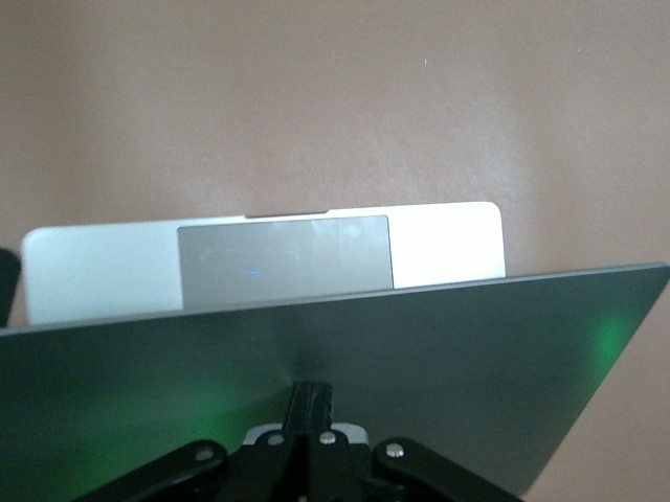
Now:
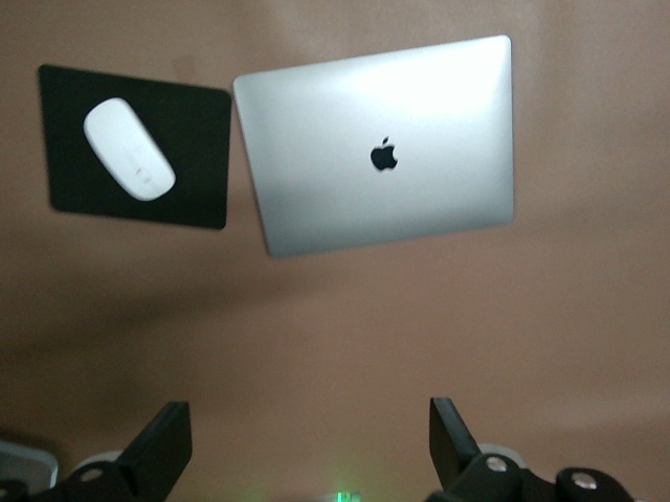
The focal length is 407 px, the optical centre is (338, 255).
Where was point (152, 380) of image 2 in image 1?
out of view
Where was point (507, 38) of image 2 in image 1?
[493, 205]
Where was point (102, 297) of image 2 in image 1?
out of view
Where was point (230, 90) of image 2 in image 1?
[24, 251]
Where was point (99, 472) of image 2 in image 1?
on the gripper
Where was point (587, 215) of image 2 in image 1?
[633, 475]
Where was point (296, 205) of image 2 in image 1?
hidden
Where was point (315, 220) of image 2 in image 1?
out of view
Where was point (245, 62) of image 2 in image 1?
[62, 206]
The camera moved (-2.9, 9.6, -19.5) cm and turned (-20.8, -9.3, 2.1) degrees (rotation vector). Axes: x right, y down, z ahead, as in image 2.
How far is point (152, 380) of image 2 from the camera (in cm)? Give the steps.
Match in image 1: out of view, so can't triangulate
Depth by eye: about 55.9 cm
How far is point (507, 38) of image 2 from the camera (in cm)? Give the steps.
Match in image 1: (493, 205)
Lens distortion: small
Corrected for the turn = (493, 205) rotated by (20.8, 9.3, -2.1) degrees = (597, 19)
Shift in x = 597 - 507 = 90 px
Pixels from centre = 597 - 338 = 259 px
Depth = (focal length * move right - pixels from centre * move ahead) / shift = (407 * (-2.9) - 259 * (-19.5)) / 90 = (-1180.3 - (-5050.5)) / 90 = 3870.2 / 90 = 43.0 cm
